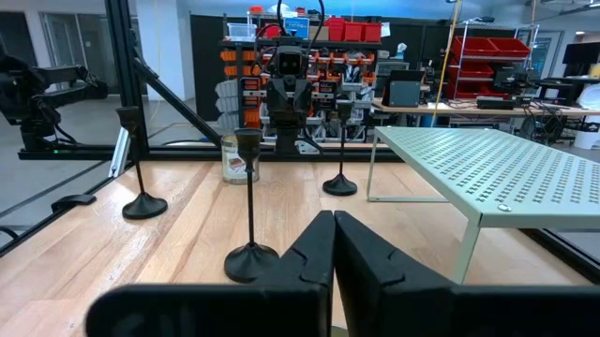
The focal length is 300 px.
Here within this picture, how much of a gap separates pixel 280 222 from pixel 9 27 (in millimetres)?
5152

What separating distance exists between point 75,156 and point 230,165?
0.42m

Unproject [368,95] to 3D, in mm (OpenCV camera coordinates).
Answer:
(502, -580, 2306)

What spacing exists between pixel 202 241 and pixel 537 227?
0.37 m

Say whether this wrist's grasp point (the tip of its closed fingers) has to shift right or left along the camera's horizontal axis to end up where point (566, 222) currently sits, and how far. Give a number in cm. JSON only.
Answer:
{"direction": "right", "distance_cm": 18.7}

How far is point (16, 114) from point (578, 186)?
989mm

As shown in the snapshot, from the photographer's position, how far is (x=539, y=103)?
2.63m

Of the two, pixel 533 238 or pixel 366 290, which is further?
pixel 533 238

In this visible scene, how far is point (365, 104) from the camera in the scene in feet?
7.50

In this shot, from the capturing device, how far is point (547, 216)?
0.734 feet

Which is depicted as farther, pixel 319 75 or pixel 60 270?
pixel 319 75

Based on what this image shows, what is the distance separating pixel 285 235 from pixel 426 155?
21.8 cm

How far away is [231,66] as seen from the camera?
2.65 m

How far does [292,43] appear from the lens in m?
0.61

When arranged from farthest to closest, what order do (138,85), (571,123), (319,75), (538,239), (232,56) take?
(571,123) > (232,56) > (319,75) > (138,85) > (538,239)

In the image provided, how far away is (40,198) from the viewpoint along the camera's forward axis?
1.712ft

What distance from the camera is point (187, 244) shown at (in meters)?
0.41

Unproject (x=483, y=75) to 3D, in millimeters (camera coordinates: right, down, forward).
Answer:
(2507, -1336, 4190)

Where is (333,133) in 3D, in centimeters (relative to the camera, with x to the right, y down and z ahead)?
(24.6, -30.5, 244.7)

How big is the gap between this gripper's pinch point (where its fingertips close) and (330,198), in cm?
45.2

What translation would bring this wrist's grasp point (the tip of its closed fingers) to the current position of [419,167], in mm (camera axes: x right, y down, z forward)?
(116, -23, 220)

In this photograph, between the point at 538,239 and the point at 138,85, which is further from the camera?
the point at 138,85

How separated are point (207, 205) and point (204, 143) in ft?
1.10

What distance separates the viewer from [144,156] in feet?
2.40

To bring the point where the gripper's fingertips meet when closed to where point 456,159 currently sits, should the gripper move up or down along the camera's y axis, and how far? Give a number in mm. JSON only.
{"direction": "up", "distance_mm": 32}

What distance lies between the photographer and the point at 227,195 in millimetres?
559

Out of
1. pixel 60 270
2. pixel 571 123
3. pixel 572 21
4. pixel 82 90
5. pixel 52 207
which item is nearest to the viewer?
pixel 60 270
